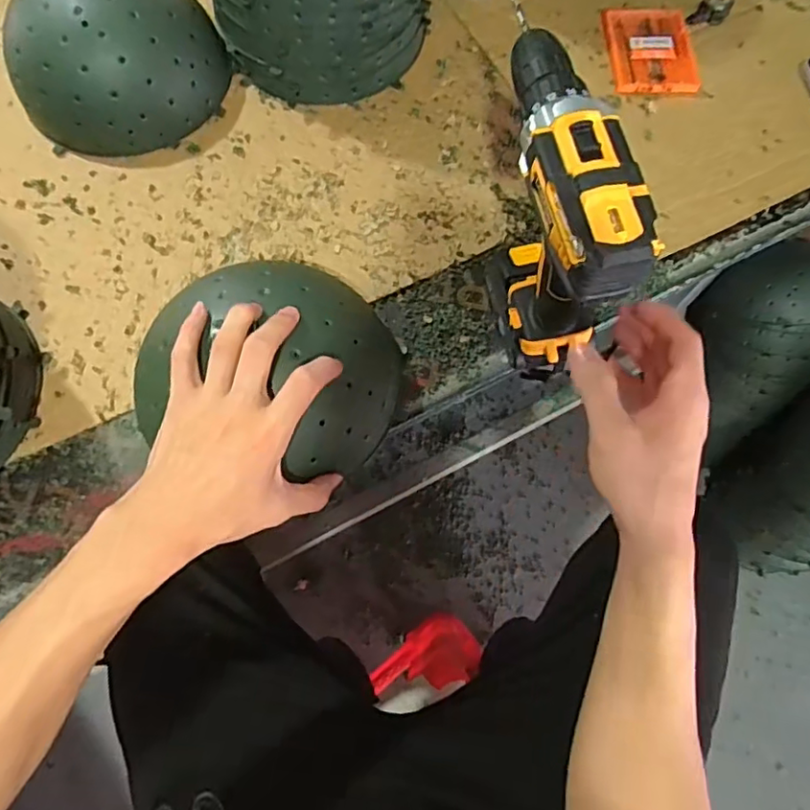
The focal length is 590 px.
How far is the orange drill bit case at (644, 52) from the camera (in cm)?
64.8
